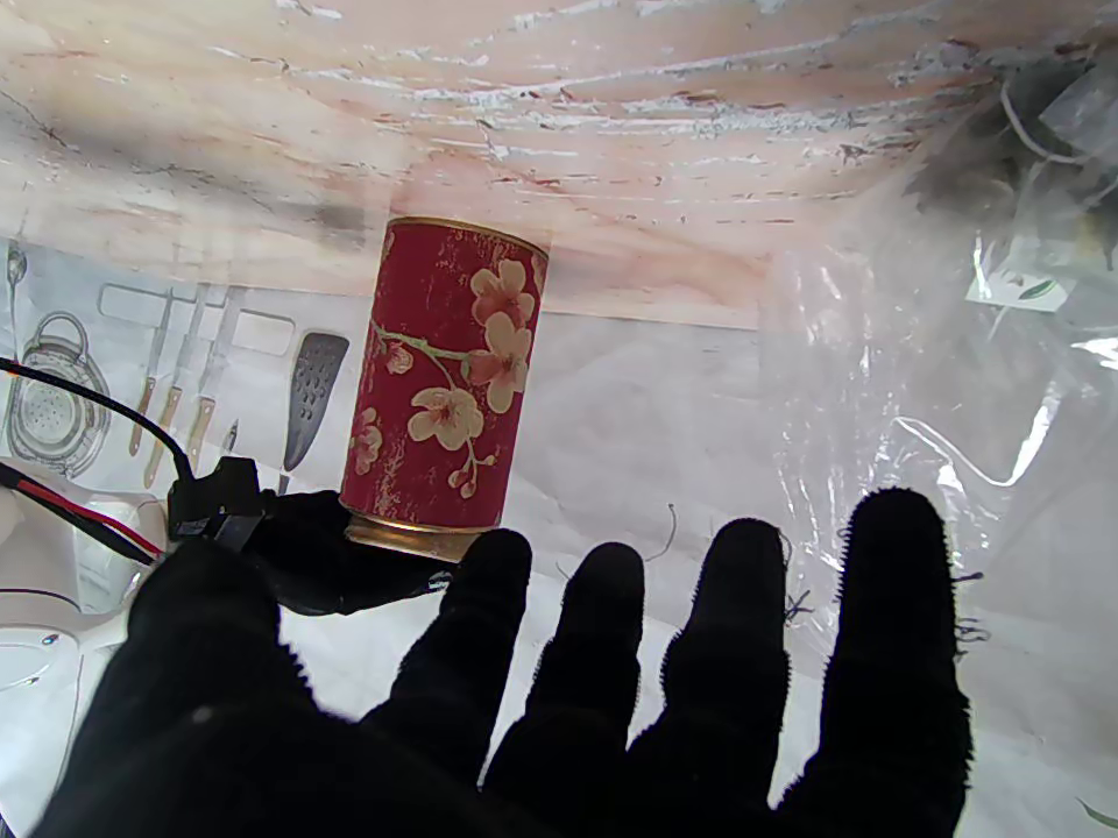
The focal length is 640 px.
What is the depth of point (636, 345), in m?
0.567
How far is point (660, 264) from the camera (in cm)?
36.6
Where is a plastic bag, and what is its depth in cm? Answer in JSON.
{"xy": [1034, 298], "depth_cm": 14.4}
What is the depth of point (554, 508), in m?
0.581
